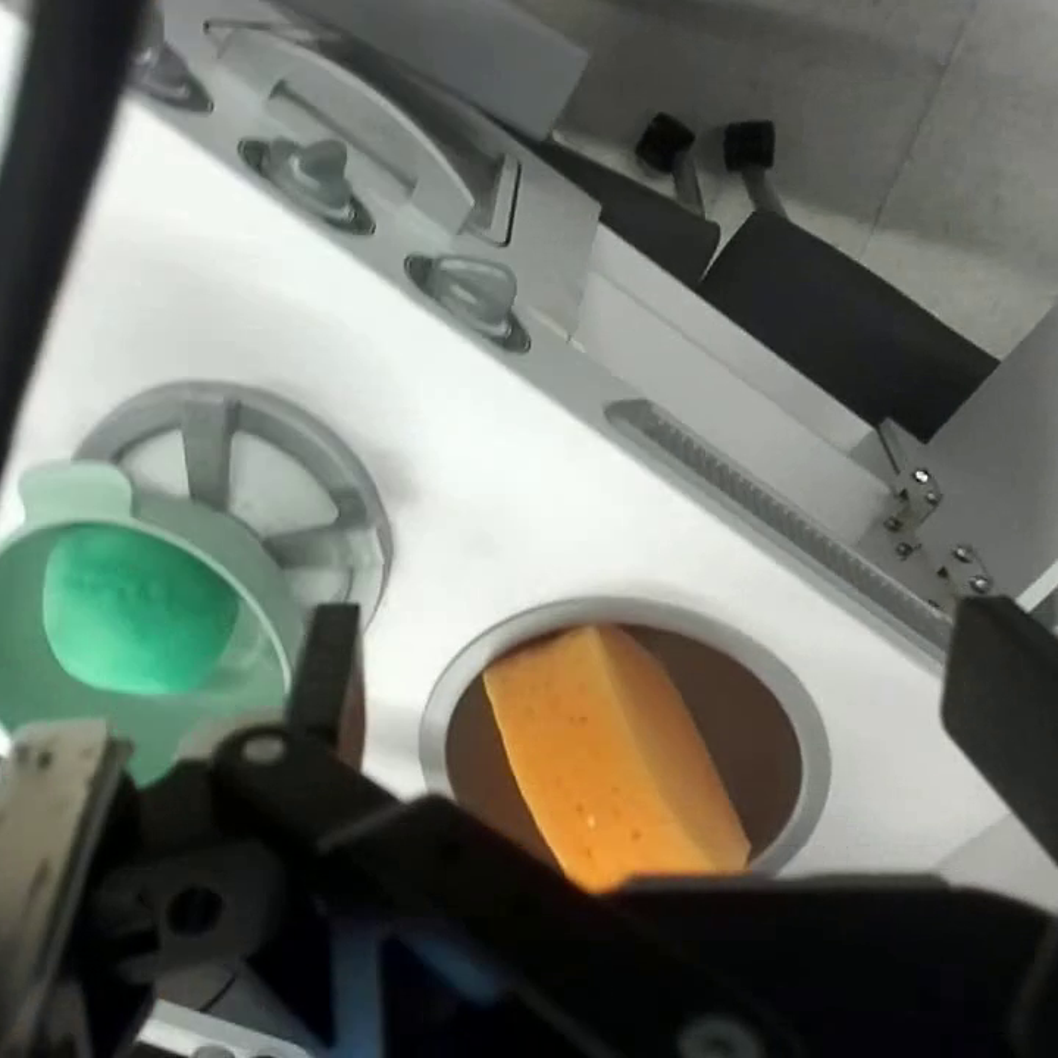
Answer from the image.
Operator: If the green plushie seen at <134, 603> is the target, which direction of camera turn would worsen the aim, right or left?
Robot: right
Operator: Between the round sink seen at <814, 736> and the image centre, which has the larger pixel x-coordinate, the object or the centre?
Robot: the object
